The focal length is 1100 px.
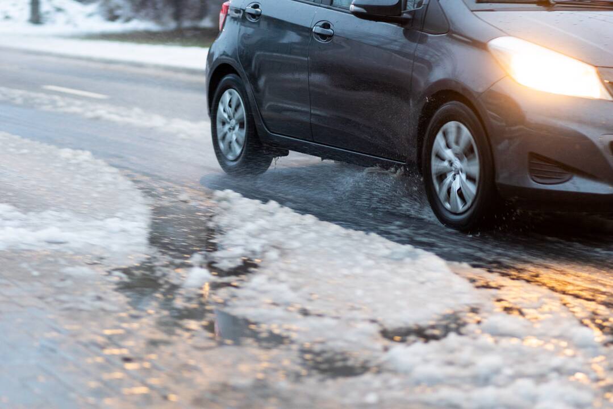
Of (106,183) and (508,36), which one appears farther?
(106,183)

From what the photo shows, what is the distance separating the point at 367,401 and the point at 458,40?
2.85 m

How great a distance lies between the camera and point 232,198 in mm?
6910

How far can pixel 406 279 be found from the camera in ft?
15.8

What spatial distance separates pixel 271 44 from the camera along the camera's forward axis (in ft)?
23.4

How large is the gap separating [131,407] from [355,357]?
84cm

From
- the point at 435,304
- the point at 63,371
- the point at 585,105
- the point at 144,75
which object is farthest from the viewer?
the point at 144,75

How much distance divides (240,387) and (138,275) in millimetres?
1519

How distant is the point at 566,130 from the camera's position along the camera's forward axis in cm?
519

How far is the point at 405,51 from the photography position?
19.7 ft

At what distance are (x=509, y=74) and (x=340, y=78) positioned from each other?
1.36 meters

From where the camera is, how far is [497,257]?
5.33 m

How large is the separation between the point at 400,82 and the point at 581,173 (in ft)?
4.12

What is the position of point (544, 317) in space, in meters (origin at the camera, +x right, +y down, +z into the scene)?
(0.92, 0.44, 4.23)

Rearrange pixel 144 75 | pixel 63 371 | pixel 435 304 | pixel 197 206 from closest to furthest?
1. pixel 63 371
2. pixel 435 304
3. pixel 197 206
4. pixel 144 75

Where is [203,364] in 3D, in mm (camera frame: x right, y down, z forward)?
(-343, 533, 3643)

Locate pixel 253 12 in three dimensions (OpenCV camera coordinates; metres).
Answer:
(-0.36, -1.29, 7.38)

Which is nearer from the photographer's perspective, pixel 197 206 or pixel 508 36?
pixel 508 36

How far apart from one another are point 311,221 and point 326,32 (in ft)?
3.94

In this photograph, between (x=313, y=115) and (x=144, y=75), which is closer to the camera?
(x=313, y=115)

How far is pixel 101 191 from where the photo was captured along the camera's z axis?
6984mm

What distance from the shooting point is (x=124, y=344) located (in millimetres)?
3850

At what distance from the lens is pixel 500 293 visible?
459cm
